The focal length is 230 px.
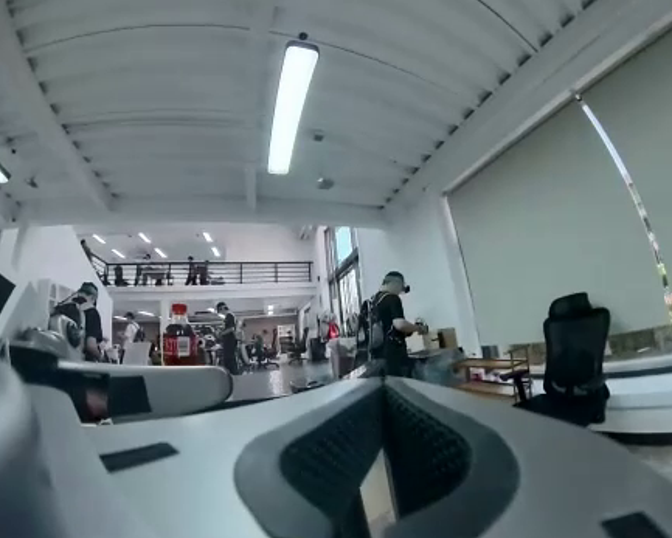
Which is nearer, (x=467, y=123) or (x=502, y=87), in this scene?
(x=502, y=87)

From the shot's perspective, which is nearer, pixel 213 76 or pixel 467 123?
pixel 213 76

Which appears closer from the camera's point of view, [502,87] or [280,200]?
[502,87]

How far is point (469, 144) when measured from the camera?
195.0 centimetres

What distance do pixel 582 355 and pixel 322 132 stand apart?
2.78 meters

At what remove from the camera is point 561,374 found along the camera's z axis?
104.7cm

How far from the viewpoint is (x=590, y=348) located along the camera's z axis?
2.906 feet

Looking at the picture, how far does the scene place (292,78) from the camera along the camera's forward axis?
120.9 cm

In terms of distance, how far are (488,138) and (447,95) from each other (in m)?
0.58

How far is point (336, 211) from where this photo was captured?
349.9 cm

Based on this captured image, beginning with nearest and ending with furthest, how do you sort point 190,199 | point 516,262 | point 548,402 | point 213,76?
1. point 548,402
2. point 213,76
3. point 516,262
4. point 190,199

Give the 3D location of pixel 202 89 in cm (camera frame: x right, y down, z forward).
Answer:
(-107.8, -134.7, 146.9)

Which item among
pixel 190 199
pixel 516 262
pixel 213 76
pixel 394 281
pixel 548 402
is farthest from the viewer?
pixel 190 199

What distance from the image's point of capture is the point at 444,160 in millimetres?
2267

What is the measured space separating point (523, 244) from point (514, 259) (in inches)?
6.77

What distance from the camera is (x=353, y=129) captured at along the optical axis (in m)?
2.07

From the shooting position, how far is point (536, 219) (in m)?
1.53

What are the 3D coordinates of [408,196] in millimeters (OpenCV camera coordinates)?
(988, -1020, 3042)

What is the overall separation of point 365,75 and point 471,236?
1.88 meters

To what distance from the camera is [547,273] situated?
1.45m

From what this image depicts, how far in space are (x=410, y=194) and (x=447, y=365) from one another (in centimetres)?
222.4

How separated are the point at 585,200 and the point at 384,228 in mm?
2879

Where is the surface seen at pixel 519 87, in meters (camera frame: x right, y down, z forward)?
(1.466, -1.567, 1.288)
